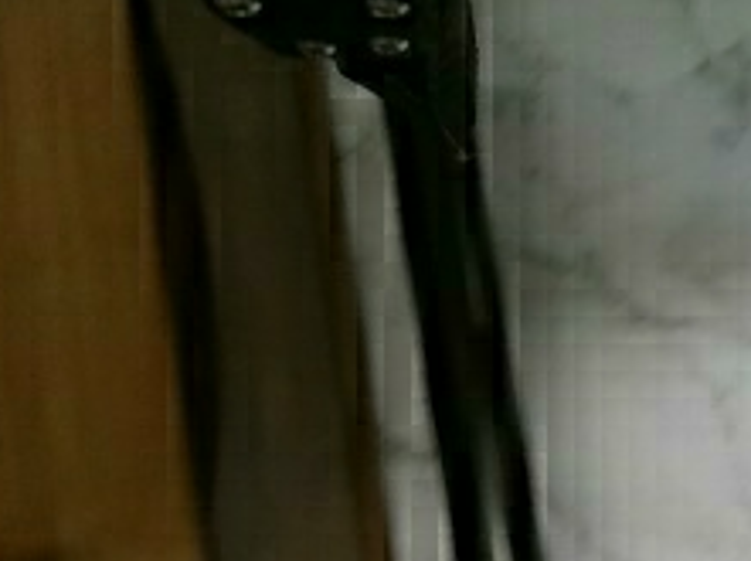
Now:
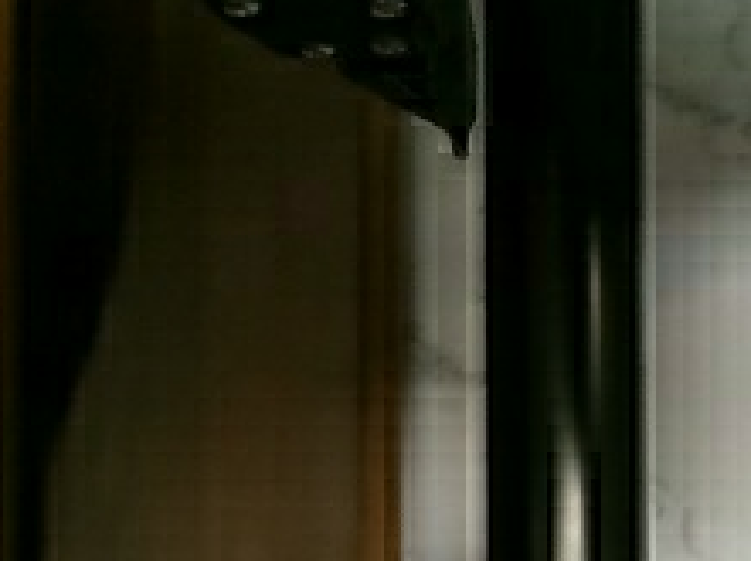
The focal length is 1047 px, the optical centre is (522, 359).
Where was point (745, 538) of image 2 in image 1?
[625, 540]
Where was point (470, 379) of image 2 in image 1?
[424, 456]
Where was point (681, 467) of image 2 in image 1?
[577, 499]
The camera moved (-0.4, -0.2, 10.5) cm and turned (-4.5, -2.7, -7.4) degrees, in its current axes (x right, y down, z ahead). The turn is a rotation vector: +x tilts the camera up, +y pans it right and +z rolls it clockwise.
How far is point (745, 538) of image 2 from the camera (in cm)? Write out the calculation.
Match in image 1: (625, 540)
Lens distortion: small
Without the rotation = (625, 540) rotated by (4.5, 2.7, 7.4) degrees = (655, 472)
Shift in x = 655 − 745 = -90 px
Pixels from centre = 655 − 522 = 133 px
Depth = (focal length × move right − pixels from centre × move ahead) ÷ shift = (1047 × (-0.4) − 133 × 10.5) ÷ (-90) = (-418.8 − 1396.5) ÷ (-90) = -1815.3 ÷ (-90) = 20.2 cm
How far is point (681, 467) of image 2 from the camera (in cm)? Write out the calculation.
Match in image 1: (577, 499)
Lens distortion: small
Without the rotation = (577, 499) rotated by (4.5, 2.7, 7.4) degrees = (613, 426)
Shift in x = 613 − 681 = -68 px
Pixels from centre = 613 − 522 = 91 px
Depth = (focal length × move right − pixels from centre × move ahead) ÷ shift = (1047 × (-0.4) − 91 × 10.5) ÷ (-68) = (-418.8 − 955.5) ÷ (-68) = -1374.3 ÷ (-68) = 20.2 cm
